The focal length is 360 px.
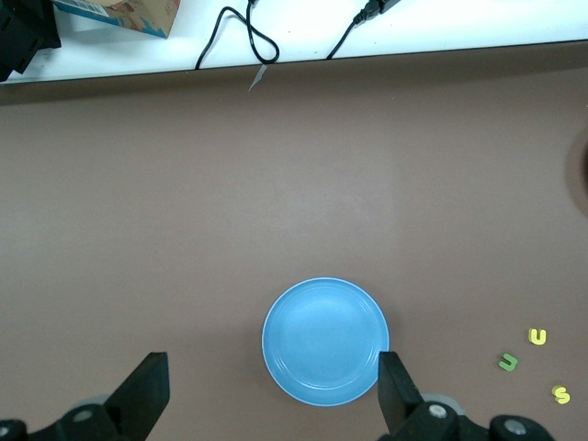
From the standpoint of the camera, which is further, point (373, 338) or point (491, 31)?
point (491, 31)

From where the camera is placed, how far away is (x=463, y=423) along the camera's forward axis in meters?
0.10

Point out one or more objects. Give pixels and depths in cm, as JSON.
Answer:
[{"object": "blue plate", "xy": [324, 341], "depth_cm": 57.2}]

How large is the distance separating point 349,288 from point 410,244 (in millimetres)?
126

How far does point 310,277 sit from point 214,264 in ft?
0.53

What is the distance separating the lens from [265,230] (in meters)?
0.59

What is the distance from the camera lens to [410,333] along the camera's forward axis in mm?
575

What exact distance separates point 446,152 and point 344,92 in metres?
0.20

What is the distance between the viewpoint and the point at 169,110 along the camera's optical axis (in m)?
0.61

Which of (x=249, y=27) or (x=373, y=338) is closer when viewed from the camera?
(x=373, y=338)

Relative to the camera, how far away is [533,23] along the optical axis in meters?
0.62

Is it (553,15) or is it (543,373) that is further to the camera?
(553,15)

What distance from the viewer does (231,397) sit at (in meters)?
0.57

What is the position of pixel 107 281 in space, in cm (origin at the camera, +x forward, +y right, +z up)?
(59.1, -31.7, -9.5)

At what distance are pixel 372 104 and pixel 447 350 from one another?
42.7 centimetres

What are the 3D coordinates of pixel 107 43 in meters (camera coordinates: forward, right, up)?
(0.627, -0.337, 0.322)

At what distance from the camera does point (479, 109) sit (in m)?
0.60

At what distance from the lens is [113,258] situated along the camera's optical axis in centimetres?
59.4
